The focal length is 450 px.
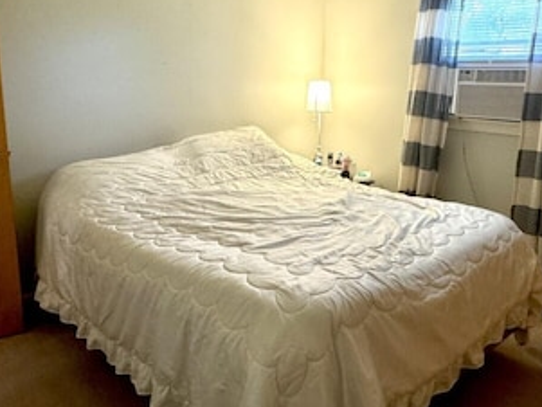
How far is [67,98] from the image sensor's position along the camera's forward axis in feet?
9.17

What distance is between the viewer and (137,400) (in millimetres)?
2042

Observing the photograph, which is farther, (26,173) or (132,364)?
(26,173)

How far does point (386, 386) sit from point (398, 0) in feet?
9.44

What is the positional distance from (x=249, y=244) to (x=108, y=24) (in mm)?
1883

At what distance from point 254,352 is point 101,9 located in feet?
7.92

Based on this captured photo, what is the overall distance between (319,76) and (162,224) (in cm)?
245

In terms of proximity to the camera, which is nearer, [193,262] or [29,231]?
[193,262]

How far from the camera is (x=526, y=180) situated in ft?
8.48

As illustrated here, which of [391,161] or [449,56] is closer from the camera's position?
[449,56]

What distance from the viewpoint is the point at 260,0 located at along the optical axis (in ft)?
11.3

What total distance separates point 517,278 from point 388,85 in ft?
6.53

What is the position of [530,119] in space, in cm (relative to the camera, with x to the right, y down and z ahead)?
(159, -51, 252)

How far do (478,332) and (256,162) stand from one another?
5.78ft

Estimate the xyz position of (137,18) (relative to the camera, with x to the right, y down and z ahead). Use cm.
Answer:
(-81, -118, 294)

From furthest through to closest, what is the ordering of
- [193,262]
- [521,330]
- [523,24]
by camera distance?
[523,24], [521,330], [193,262]

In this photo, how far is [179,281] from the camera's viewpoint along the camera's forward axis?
154 centimetres

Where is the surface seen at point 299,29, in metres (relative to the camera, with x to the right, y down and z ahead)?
(0.27, -1.47, 3.69)

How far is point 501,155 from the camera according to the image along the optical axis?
9.26ft

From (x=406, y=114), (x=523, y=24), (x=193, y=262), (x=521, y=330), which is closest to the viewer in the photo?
(x=193, y=262)

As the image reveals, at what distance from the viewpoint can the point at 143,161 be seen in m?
2.74

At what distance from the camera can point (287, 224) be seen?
2.01 metres

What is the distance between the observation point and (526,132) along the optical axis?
8.36 ft
